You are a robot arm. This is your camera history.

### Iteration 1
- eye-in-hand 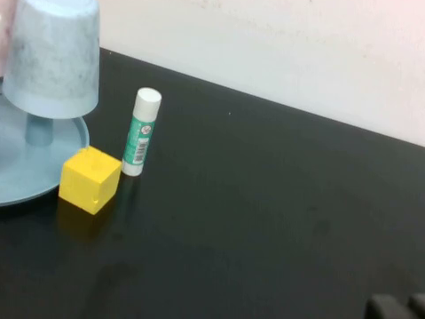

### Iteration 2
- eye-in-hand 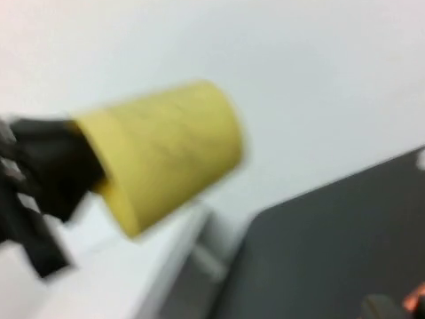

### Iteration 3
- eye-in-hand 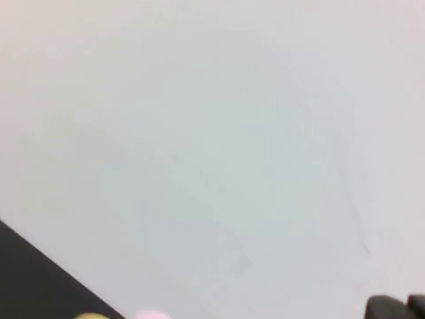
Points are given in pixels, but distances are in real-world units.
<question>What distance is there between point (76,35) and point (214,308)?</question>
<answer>roughly 38.5 cm</answer>
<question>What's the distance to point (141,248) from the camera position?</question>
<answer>roughly 66.7 cm</answer>
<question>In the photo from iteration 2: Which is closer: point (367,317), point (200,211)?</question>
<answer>point (367,317)</answer>
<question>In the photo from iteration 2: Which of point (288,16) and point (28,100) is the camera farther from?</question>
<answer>point (28,100)</answer>
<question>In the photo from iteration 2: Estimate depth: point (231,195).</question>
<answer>roughly 95.0 cm</answer>
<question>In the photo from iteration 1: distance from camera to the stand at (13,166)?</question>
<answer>roughly 38.1 cm</answer>
